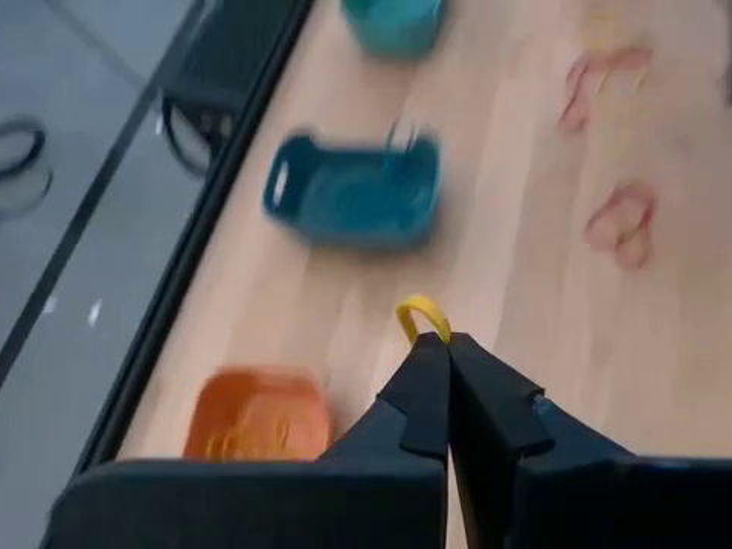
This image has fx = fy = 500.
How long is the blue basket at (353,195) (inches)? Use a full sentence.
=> The maximum extent of the blue basket at (353,195) is roughly 6.2 inches.
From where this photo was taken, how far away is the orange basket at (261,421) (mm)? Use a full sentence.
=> The orange basket at (261,421) appears at a camera distance of 419 millimetres.
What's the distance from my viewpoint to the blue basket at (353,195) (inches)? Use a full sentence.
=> From the viewpoint of this photo, the blue basket at (353,195) is 19.3 inches away.
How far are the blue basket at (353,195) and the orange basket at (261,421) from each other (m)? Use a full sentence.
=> Going straight from the blue basket at (353,195) to the orange basket at (261,421) covers 0.227 metres.
